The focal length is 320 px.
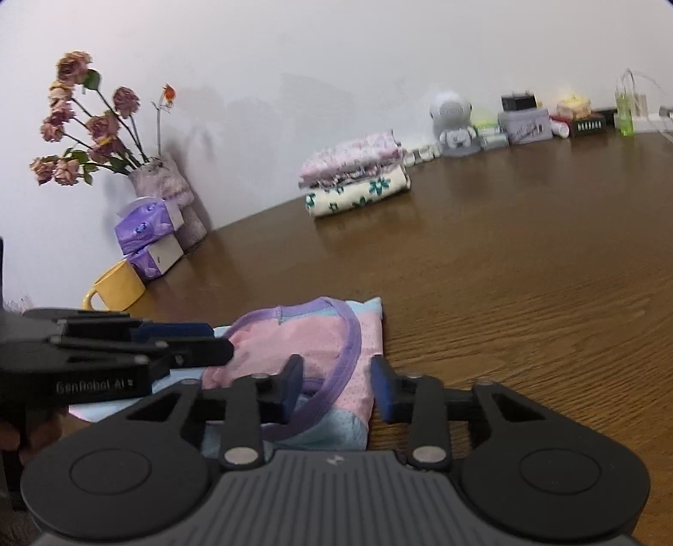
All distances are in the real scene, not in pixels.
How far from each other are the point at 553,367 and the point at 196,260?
0.624 m

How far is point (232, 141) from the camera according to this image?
0.699 metres

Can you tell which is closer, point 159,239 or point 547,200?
point 547,200

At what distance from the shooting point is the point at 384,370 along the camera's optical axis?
0.372 feet

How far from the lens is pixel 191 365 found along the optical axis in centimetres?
16.3

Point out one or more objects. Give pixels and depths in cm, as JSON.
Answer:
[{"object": "flower vase", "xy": [164, 181], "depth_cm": 65.9}, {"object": "brown wooden table", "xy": [531, 273], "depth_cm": 22.0}, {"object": "yellow mug", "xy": [119, 285], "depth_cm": 52.7}]

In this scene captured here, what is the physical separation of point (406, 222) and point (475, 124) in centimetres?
38.7

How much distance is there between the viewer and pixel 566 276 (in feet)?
0.655

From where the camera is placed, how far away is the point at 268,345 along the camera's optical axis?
21.4 centimetres

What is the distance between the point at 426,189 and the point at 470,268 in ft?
0.803

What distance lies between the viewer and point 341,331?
7.87 inches

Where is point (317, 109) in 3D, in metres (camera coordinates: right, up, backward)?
(-0.042, 0.362, -0.642)

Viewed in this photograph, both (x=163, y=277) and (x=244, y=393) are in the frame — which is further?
(x=163, y=277)

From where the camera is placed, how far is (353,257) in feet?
1.165

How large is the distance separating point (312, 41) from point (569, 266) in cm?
65.6

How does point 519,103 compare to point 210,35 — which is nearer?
point 519,103

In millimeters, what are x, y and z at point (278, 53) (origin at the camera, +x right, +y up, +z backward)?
(-129, 488, -584)

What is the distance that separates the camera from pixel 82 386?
0.327 feet
